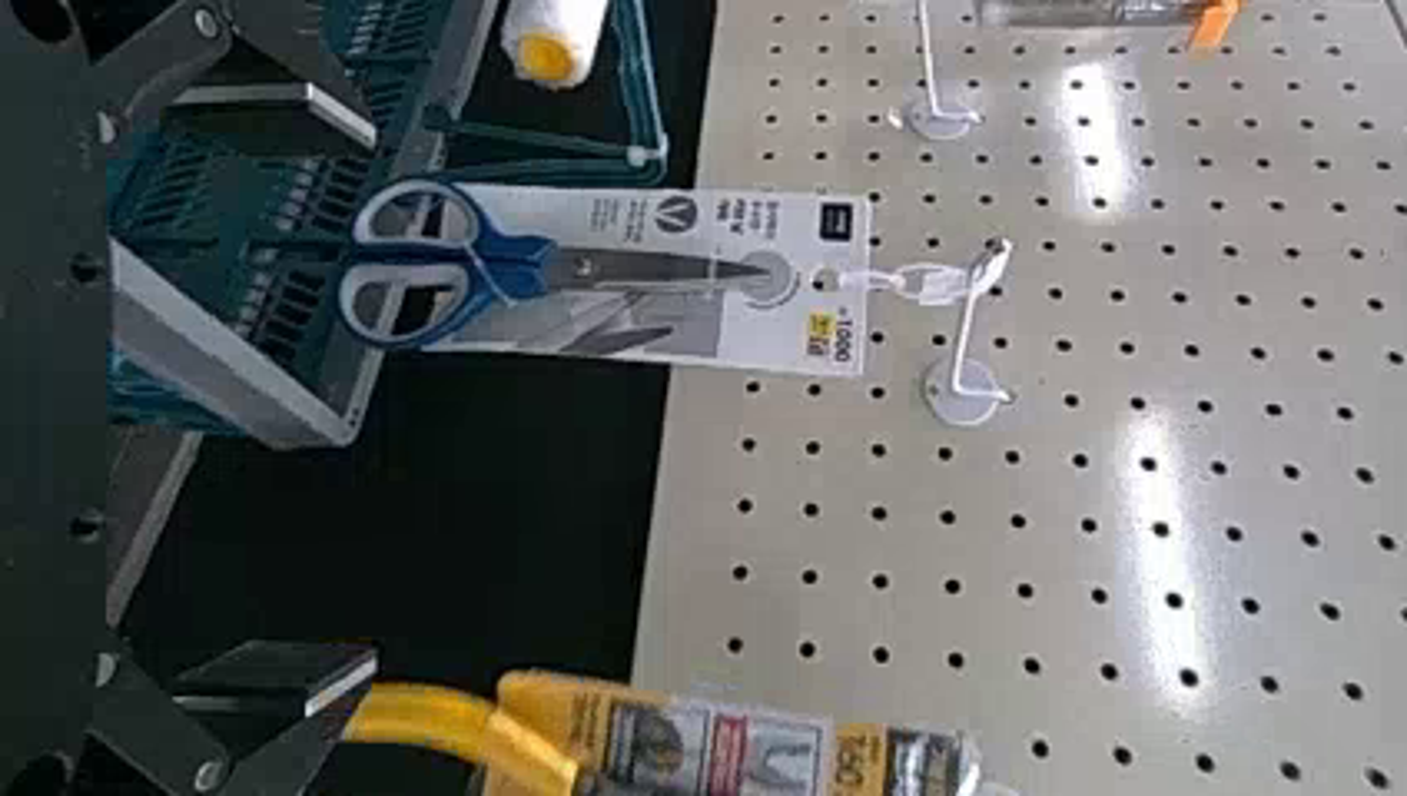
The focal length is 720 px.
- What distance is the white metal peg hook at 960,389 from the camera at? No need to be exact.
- approximately 0.32 m
